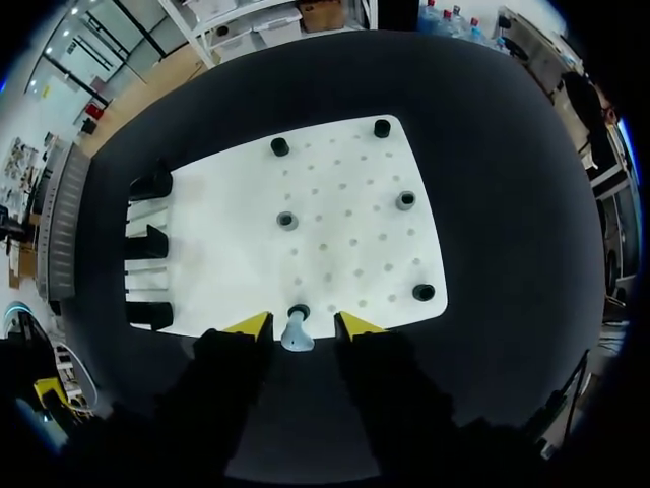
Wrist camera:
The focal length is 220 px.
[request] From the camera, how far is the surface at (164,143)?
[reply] About 199 mm
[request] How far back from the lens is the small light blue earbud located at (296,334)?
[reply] About 103 mm
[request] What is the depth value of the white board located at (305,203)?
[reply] About 149 mm
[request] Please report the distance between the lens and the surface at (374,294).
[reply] About 131 mm
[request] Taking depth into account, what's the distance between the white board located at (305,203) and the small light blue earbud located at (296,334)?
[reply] About 87 mm
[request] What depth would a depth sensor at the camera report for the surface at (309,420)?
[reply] About 124 mm
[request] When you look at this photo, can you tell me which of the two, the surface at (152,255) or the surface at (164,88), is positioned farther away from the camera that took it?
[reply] The surface at (164,88)
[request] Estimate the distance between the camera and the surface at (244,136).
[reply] About 175 mm
